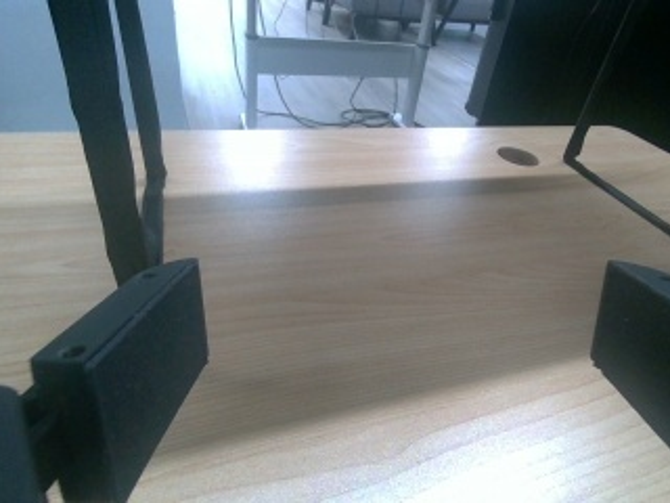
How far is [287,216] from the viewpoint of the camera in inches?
12.64

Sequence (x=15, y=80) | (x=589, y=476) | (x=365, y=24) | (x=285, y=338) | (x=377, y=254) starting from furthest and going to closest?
(x=365, y=24) → (x=15, y=80) → (x=377, y=254) → (x=285, y=338) → (x=589, y=476)

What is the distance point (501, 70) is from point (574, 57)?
261 millimetres

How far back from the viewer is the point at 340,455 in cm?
18.3

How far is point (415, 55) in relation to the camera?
178.5 cm

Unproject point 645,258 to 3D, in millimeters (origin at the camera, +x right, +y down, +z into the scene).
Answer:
(230, 5, 322)

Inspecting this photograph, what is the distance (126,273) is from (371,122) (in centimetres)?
196.2

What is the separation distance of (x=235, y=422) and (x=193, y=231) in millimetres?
144

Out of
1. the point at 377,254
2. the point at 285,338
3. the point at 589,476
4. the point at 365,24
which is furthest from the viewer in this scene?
the point at 365,24

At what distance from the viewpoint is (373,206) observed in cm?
34.4

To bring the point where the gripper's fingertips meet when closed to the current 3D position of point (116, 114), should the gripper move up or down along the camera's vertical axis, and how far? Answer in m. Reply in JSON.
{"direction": "up", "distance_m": 0.049}

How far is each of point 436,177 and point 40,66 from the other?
54.58 inches

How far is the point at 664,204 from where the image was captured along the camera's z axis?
396 millimetres

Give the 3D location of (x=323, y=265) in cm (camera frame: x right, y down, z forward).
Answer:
(-0.7, 0.8, 28.2)

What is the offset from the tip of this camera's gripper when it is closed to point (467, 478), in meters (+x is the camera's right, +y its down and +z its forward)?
(0.037, 0.084, 0.066)

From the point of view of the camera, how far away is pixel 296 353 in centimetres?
22.4

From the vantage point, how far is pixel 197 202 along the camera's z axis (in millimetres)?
325

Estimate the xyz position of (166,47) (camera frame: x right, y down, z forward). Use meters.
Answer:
(-0.536, -0.651, 1.473)

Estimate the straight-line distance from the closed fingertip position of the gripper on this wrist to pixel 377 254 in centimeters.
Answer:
18.2

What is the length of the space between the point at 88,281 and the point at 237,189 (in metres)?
0.127

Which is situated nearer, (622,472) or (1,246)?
(622,472)

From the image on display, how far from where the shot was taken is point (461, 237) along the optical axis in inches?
12.61

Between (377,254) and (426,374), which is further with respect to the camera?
(377,254)

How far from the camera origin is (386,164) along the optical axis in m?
0.404

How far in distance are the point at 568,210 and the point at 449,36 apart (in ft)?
12.885

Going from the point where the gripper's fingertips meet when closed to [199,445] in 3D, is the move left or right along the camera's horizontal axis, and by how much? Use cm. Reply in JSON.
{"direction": "left", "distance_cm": 6.9}

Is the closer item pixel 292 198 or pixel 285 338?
pixel 285 338
